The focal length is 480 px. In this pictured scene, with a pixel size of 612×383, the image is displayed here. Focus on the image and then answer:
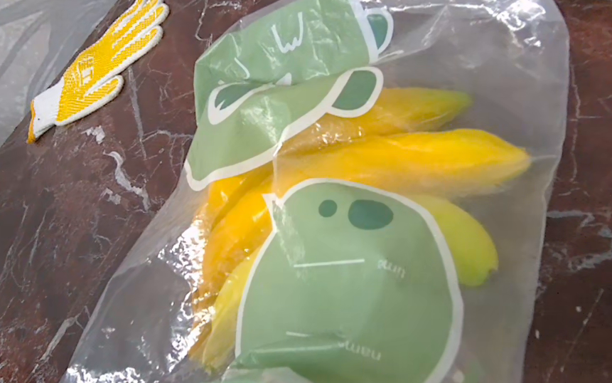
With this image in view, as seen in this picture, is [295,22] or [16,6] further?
[16,6]

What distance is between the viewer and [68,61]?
709 millimetres

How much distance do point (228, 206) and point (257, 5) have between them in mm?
266

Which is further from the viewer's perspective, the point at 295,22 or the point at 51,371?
the point at 51,371

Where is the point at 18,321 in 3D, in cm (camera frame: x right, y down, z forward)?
(-25.3, 10.5, 42.5)

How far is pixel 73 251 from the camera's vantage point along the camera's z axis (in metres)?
0.427

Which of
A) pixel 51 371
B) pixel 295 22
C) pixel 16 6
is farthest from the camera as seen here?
pixel 16 6

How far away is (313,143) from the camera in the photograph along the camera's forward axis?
0.695 ft

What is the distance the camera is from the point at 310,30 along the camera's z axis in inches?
9.90

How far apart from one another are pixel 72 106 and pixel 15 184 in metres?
0.113

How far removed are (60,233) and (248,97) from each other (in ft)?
1.014

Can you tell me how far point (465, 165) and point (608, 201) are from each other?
70mm

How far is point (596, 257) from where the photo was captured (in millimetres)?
202

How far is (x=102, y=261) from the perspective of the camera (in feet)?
1.300

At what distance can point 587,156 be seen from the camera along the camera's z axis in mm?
222

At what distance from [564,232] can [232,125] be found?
0.522 feet

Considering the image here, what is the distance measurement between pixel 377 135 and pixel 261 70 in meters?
0.085

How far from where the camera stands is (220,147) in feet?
0.785

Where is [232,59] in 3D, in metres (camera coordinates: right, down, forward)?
(-0.042, -0.070, 0.268)

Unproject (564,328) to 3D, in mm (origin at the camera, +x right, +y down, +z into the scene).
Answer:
(104, 51, 198)

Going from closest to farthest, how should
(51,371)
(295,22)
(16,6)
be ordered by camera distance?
(295,22) < (51,371) < (16,6)

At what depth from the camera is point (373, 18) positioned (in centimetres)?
24.7
